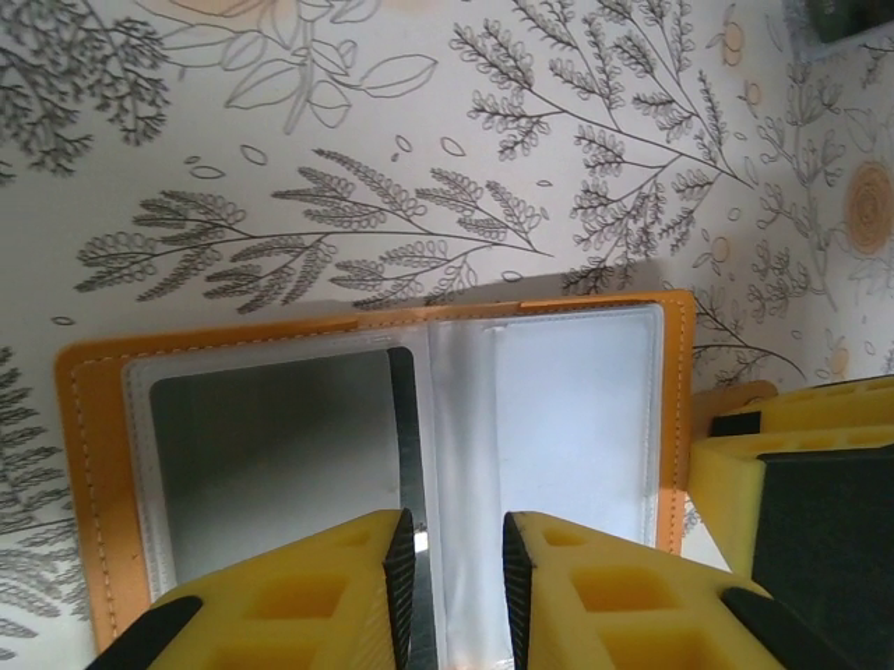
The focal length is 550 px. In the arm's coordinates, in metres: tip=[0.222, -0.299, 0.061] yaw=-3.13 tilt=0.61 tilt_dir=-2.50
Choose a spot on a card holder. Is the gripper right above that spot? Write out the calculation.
Card holder: pixel (91, 447)
Going straight down, the gripper lands at: (379, 469)
Gap right in the picture ≈ -0.057 m
Gap up in the picture ≈ 0.013 m
Picture right, in the arm's axes = (cos(yaw), sin(yaw)) = (cos(-3.13), sin(-3.13)) = (-1.000, -0.012)
Picture up, in the arm's axes = (-sin(yaw), cos(yaw)) = (0.012, -1.000)
Move = gap right * picture right + gap up * picture up = -0.057 * (-1.000, -0.012) + 0.013 * (0.012, -1.000) = (0.057, -0.012) m
Goal = tip + move = (0.222, -0.299) + (0.057, -0.012) = (0.279, -0.311) m
Length of the move = sqrt(0.057^2 + (-0.012)^2) = 0.058 m
Lined up (within 0.02 m)? 0.058 >= 0.02, so no
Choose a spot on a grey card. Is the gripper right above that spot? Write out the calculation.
Grey card: pixel (266, 447)
Going straight down, the gripper lands at: (379, 469)
Gap right in the picture ≈ -0.025 m
Gap up in the picture ≈ 0.008 m
Picture right, in the arm's axes = (cos(yaw), sin(yaw)) = (cos(-3.13), sin(-3.13)) = (-1.000, -0.012)
Picture up, in the arm's axes = (-sin(yaw), cos(yaw)) = (0.012, -1.000)
Move = gap right * picture right + gap up * picture up = -0.025 * (-1.000, -0.012) + 0.008 * (0.012, -1.000) = (0.025, -0.008) m
Goal = tip + move = (0.222, -0.299) + (0.025, -0.008) = (0.247, -0.307) m
Length of the move = sqrt(0.025^2 + (-0.008)^2) = 0.026 m
Lined up (within 0.02 m)? 0.026 >= 0.02, so no
